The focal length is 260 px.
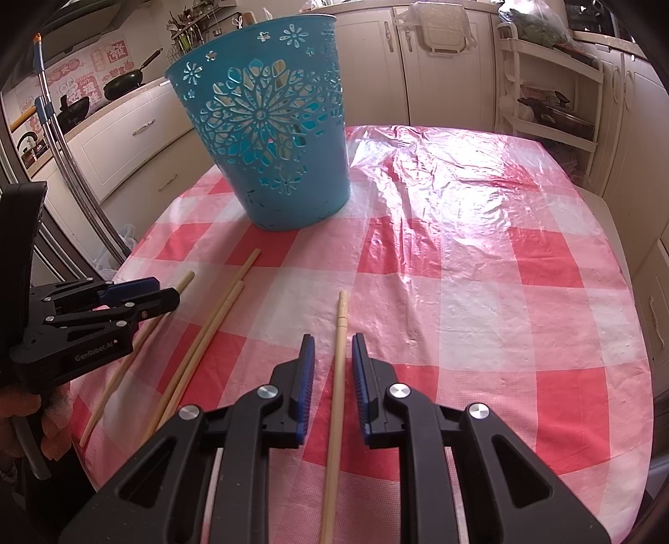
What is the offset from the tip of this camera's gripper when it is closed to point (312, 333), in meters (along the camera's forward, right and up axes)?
(0.013, -0.014, 0.007)

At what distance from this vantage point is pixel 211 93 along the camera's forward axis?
0.111 metres

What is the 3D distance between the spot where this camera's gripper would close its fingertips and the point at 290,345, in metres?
0.028

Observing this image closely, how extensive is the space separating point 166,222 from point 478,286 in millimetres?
341

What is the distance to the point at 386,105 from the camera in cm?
88.1

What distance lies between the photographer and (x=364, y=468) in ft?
0.294

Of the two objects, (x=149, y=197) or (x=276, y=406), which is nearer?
(x=276, y=406)

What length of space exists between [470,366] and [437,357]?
0.060 feet

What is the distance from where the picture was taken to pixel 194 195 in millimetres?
307

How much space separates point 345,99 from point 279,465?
1192 mm

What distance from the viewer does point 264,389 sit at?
0.079 meters

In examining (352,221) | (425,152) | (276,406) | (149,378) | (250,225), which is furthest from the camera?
(425,152)

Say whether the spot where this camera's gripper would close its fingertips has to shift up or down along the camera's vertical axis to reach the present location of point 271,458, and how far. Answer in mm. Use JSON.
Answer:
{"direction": "down", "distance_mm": 49}

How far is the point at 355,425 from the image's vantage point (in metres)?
0.104

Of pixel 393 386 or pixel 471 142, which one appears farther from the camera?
pixel 471 142

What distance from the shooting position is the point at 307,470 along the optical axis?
0.093m

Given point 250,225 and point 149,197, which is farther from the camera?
point 149,197

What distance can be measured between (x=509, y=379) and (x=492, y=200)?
15.3 cm

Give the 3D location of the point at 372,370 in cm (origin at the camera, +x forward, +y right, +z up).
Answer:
(9.2, 1.4, -3.4)

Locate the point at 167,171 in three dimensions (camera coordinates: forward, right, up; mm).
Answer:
(1030, -859, 556)

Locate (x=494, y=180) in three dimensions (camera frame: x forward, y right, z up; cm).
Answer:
(20.1, 15.5, 9.6)

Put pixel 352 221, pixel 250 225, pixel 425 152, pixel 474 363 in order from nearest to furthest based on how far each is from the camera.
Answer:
pixel 474 363 → pixel 352 221 → pixel 250 225 → pixel 425 152

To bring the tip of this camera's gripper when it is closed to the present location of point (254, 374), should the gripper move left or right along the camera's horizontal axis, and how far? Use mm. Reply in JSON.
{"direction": "left", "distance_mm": 46}

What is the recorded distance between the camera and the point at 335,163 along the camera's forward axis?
183 mm

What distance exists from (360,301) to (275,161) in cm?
10.7

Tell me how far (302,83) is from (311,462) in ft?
0.670

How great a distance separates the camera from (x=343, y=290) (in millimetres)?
157
